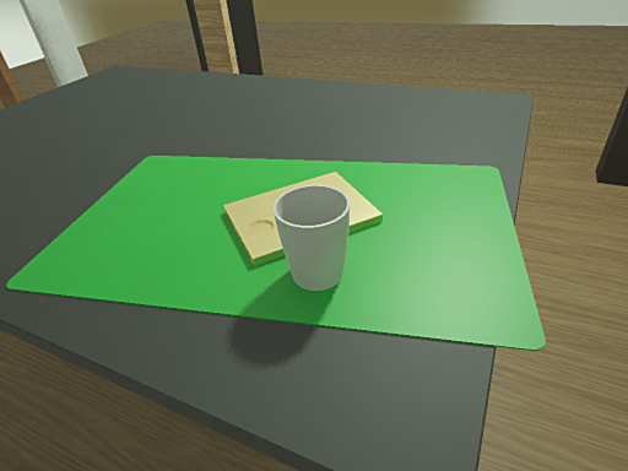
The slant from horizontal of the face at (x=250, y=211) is 0°.
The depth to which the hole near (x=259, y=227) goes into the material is 0.4 centimeters.
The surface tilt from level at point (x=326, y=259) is 84°.
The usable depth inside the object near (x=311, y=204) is 8.9 centimeters.
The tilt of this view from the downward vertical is 53°.
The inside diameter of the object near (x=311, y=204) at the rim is 7.5 centimeters.
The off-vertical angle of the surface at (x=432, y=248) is 90°.
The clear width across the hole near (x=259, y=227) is 3.8 centimeters.
